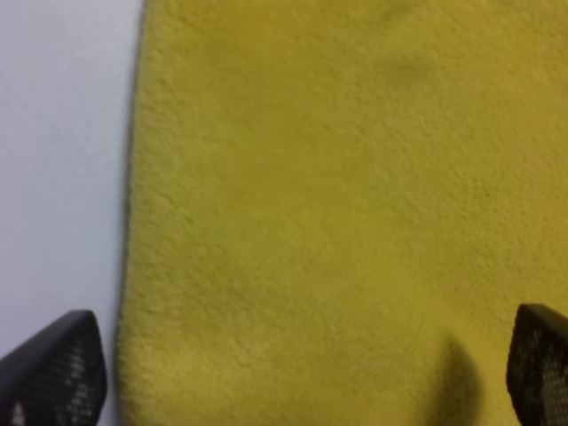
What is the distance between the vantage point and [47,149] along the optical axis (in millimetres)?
112

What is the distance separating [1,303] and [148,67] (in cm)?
5.8

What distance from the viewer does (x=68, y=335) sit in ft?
0.320

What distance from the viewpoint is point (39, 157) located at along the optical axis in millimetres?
112

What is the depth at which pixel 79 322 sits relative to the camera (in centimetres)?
10.2

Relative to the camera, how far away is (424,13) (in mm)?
132

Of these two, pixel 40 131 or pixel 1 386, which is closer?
pixel 1 386

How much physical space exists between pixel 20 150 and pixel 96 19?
0.031 meters

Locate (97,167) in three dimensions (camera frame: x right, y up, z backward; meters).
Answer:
(-0.040, 0.010, -0.115)

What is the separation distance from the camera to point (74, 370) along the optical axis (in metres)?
0.099

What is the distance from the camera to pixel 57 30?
11.0 centimetres

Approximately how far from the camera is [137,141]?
0.117 meters

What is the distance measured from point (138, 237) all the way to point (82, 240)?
1.1 cm

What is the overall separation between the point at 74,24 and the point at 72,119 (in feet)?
0.063

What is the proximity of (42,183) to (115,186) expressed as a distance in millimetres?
14

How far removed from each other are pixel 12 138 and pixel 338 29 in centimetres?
7.5

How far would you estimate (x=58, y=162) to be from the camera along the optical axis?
0.371 feet

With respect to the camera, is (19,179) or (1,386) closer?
(1,386)

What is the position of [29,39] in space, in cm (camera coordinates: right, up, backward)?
(-5.1, 3.5, -10.9)

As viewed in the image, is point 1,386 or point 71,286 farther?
point 71,286

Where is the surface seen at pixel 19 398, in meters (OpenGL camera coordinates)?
(-0.040, -0.028, -0.082)
